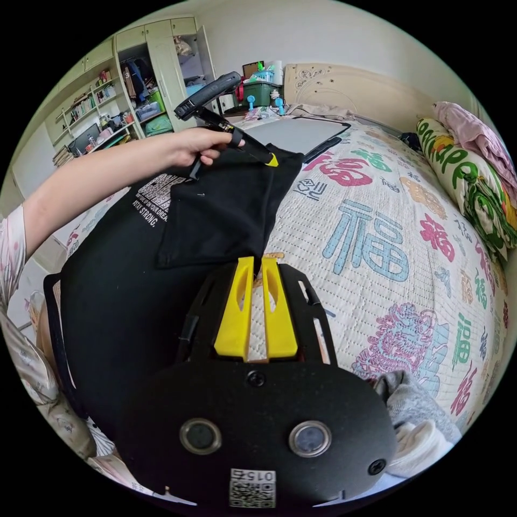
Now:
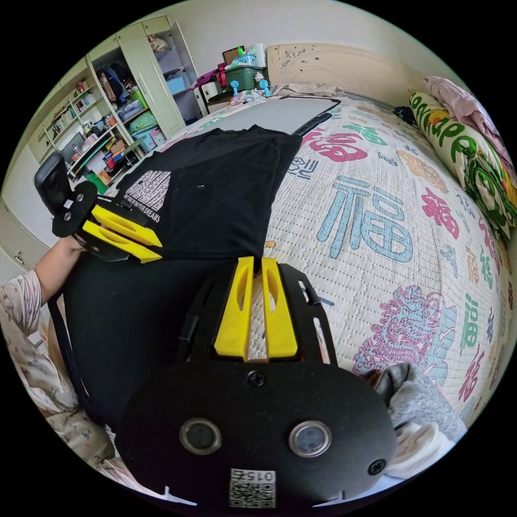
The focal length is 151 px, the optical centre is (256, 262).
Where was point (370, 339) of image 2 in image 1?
[366, 350]
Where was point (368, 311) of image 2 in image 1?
[365, 324]
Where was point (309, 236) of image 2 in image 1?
[316, 252]
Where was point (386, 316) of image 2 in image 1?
[382, 330]
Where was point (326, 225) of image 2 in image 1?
[331, 244]
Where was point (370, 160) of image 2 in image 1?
[374, 186]
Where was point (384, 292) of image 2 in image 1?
[380, 308]
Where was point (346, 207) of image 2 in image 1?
[349, 228]
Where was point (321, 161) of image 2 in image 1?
[330, 184]
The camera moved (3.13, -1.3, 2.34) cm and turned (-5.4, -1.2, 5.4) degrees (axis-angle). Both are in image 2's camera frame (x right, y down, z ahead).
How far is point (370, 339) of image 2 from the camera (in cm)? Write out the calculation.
In image 1: (366, 350)
Lens distortion: too large to triangulate
Depth ≈ 23.2 cm
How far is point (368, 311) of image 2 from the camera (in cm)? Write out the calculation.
In image 1: (365, 324)
Lens distortion: too large to triangulate
Depth ≈ 25.6 cm
